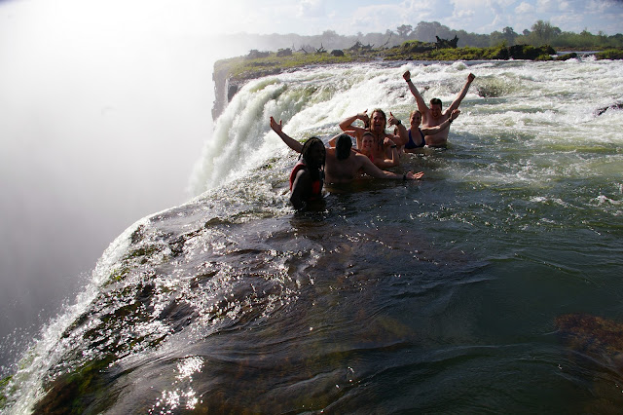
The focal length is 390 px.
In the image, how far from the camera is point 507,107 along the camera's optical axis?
37.0 ft

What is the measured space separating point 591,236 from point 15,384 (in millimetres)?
5529

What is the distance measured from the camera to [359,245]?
168 inches

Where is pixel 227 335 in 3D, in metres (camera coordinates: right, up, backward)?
(-0.63, -0.96, -2.90)

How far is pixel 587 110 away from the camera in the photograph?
32.6ft

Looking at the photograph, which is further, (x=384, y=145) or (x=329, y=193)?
(x=384, y=145)

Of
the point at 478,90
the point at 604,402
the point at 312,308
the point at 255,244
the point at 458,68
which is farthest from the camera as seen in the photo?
the point at 458,68

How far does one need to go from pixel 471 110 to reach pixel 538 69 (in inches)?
303

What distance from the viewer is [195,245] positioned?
4.42 meters

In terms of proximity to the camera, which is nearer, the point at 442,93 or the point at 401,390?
the point at 401,390

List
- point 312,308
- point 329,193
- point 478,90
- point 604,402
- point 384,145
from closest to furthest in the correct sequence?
point 604,402 < point 312,308 < point 329,193 < point 384,145 < point 478,90

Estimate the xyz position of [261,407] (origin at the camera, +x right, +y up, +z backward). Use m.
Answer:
(-0.29, -1.15, -2.23)

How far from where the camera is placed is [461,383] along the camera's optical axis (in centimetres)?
238

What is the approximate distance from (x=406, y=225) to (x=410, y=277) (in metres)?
1.28

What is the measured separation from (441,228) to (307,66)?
1221 inches

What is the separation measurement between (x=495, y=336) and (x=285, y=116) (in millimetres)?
15509

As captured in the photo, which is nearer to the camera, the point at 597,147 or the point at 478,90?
the point at 597,147

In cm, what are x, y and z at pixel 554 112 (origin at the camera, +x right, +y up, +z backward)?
(640, 250, -1022)

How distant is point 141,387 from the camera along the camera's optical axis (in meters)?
2.43

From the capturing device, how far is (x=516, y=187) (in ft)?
19.0

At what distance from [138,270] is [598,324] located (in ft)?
13.2

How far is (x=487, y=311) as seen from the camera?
3.06 metres

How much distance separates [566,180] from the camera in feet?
19.6
